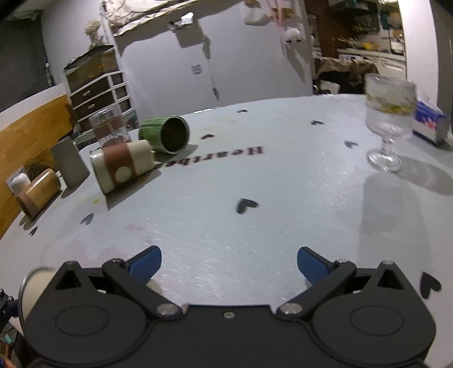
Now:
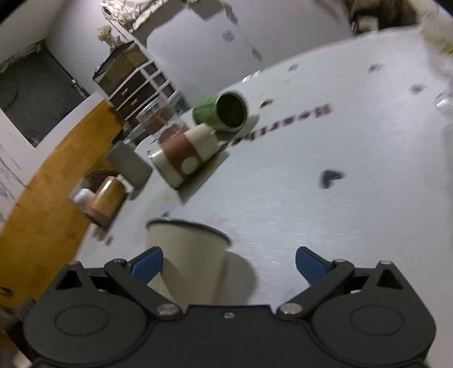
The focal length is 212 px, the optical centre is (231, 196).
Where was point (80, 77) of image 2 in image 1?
[54, 64]
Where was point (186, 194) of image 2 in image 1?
[113, 200]
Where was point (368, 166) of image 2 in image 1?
[284, 200]
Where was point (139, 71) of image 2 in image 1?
[106, 78]
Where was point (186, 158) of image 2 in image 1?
[122, 167]
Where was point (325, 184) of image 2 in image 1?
[239, 210]
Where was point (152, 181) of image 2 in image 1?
[86, 183]
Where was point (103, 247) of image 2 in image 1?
[27, 236]
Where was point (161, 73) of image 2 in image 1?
[125, 86]
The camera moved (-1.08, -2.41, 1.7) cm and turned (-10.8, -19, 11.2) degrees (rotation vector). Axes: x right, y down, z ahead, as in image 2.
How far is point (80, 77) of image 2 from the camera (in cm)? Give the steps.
Same point in image 1: (54, 64)
Lens distortion: too large to triangulate
Estimated depth ≈ 111.3 cm
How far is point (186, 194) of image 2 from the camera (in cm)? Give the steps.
Same point in image 1: (113, 200)
Lens distortion: too large to triangulate
Estimated depth ≈ 33.0 cm
